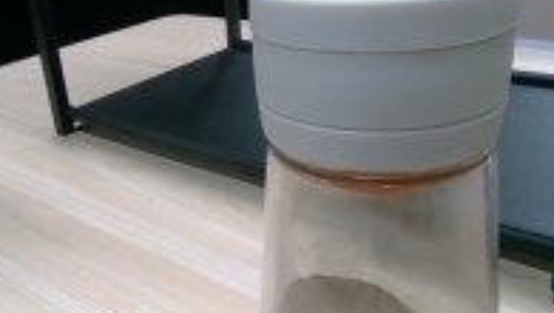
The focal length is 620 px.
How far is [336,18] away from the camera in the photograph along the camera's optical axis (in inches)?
4.60

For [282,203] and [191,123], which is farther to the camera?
[191,123]

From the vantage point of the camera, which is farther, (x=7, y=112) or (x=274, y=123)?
(x=7, y=112)

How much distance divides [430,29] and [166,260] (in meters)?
0.19

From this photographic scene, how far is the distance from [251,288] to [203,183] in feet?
0.32

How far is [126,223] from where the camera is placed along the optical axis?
30.4cm

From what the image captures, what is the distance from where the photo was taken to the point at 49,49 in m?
0.39

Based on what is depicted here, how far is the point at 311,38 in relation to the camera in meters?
0.12

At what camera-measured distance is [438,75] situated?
0.12 m

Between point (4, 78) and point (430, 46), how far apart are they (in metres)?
0.51

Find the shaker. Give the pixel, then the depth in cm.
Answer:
[379, 211], 13.5 cm

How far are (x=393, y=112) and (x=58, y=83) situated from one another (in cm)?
32.3

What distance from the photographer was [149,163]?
364 millimetres

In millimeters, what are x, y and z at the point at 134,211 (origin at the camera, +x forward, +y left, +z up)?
(313, 74, -29)

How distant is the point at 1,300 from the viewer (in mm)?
247

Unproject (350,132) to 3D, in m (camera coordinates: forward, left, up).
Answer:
(0.126, -0.014, 0.005)

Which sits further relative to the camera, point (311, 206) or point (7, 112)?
point (7, 112)

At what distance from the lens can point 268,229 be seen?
6.12 inches
